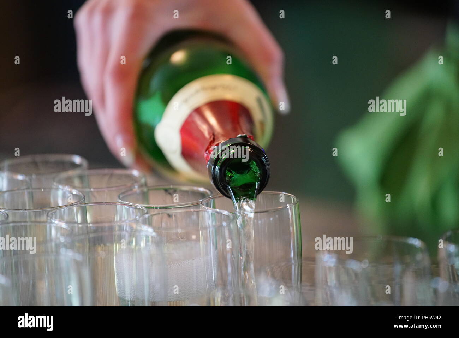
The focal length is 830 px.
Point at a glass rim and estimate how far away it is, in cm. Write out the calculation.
Location: (258, 211)
Edge pixels: (200, 203), (297, 202)
Span in pixels = √((297 − 200)² + (203 − 202)²) = 97 px
Physical span ≈ 4.5 cm
Depth = focal length × physical span ÷ span in pixels = 830 × 4.5 ÷ 97 = 38.5 cm
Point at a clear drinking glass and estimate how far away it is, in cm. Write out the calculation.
Location: (375, 273)
Edge pixels: (316, 276), (429, 271)
Span in pixels = √((429 − 316)² + (276 − 271)²) = 113 px
Physical span ≈ 5.2 cm
Depth = focal length × physical span ÷ span in pixels = 830 × 5.2 ÷ 113 = 38.2 cm
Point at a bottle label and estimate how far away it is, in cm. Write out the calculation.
Location: (204, 97)
Edge pixels: (155, 140), (260, 90)
Span in pixels = √((260 − 155)² + (140 − 90)²) = 116 px
Physical span ≈ 6.9 cm
Depth = focal length × physical span ÷ span in pixels = 830 × 6.9 ÷ 116 = 49.4 cm
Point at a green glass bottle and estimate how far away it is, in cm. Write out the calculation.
Location: (204, 114)
Edge pixels: (164, 37), (248, 197)
Span in pixels = √((248 − 164)² + (197 − 37)²) = 181 px
Physical span ≈ 10.9 cm
Depth = focal length × physical span ÷ span in pixels = 830 × 10.9 ÷ 181 = 50.0 cm
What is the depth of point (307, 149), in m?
0.691
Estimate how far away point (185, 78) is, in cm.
50.2
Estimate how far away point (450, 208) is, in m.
0.713
